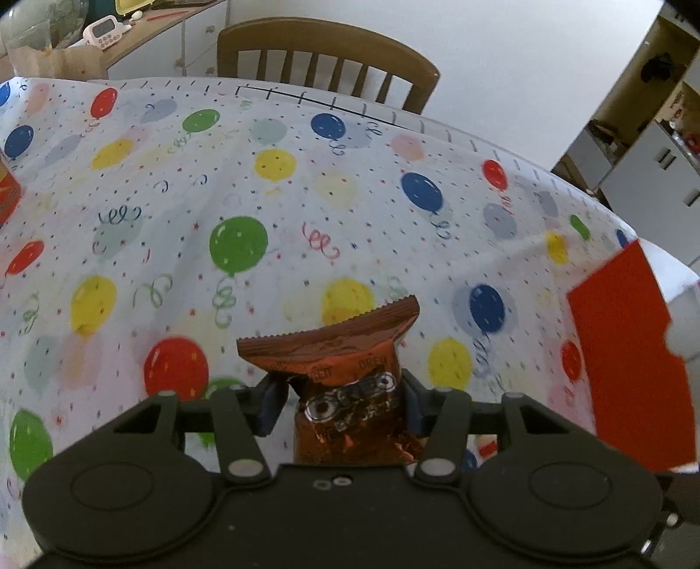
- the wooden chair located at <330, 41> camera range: 19 inches
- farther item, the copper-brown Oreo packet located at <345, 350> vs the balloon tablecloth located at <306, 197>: the balloon tablecloth
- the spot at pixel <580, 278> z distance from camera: 12 inches
